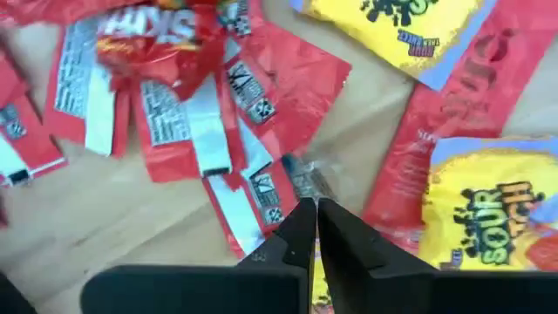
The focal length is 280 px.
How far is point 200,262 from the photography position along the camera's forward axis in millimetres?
186

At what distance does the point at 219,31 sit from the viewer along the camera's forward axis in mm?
136

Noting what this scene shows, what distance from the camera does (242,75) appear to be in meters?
0.147

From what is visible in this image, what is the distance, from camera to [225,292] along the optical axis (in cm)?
3.7

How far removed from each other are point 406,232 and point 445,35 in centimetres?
10.7

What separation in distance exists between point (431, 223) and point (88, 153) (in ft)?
0.675

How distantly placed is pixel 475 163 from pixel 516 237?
0.146 ft

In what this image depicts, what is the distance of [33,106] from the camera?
0.553 ft

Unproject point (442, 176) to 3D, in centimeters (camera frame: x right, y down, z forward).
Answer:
(8.5, 0.9, 14.9)

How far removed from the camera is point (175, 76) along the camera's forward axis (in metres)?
0.125

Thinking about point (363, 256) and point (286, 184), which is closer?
point (363, 256)

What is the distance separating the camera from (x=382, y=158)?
0.539ft

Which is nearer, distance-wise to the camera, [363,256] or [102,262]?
[363,256]

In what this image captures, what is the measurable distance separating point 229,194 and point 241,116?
0.048 metres

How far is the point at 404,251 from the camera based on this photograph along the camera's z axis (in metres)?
0.064

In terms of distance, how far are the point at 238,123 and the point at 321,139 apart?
0.158 ft

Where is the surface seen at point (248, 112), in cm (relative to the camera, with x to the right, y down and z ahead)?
(-1.8, -2.5, 15.1)

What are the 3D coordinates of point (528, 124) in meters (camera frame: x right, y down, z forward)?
(0.137, -0.020, 0.155)

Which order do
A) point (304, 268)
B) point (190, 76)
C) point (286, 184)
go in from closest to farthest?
point (304, 268) < point (190, 76) < point (286, 184)

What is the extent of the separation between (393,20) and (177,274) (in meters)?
0.152

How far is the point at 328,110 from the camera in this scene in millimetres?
160

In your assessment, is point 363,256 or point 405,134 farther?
point 405,134

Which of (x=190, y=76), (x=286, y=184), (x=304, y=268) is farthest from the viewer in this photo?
(x=286, y=184)
